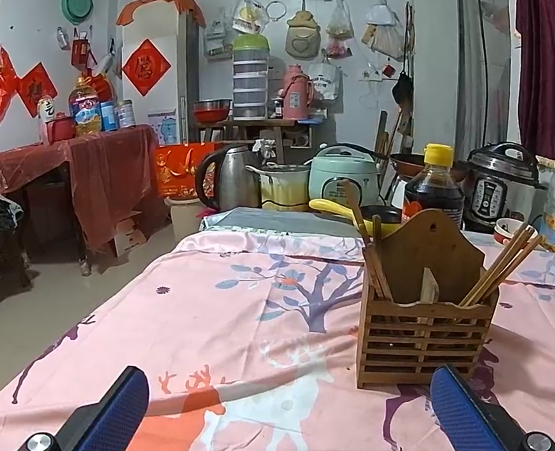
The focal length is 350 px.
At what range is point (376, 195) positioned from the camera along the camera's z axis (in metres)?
1.027

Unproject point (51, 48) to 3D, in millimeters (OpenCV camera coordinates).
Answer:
(-1792, -1473, 2119)

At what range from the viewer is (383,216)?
85.7 cm

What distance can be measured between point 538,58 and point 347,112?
1677 millimetres

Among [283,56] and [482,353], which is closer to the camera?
[482,353]

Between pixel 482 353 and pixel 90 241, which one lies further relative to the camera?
pixel 90 241

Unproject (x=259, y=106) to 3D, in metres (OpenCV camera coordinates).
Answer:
(-0.125, -0.795, 2.253)

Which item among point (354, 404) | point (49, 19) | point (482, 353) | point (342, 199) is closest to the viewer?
point (354, 404)

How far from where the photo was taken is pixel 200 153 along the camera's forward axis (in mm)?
2134

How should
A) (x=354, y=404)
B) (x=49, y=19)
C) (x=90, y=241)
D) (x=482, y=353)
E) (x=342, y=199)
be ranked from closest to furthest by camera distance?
(x=354, y=404)
(x=482, y=353)
(x=342, y=199)
(x=90, y=241)
(x=49, y=19)

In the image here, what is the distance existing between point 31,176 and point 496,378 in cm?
195.4

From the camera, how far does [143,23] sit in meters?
2.202

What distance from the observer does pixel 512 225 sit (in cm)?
77.6

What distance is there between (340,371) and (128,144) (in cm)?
192.5

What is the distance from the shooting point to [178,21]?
7.095ft

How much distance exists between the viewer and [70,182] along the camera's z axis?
149.5 cm

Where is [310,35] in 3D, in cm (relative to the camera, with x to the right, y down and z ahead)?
(22.1, -140.0, 229.6)

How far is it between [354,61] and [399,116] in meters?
0.525

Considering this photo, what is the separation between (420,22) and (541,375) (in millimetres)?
2362

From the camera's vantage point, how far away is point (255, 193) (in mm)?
1143

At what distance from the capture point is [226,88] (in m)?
2.580

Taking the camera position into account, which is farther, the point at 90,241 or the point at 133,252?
the point at 133,252

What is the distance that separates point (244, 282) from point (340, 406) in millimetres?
317
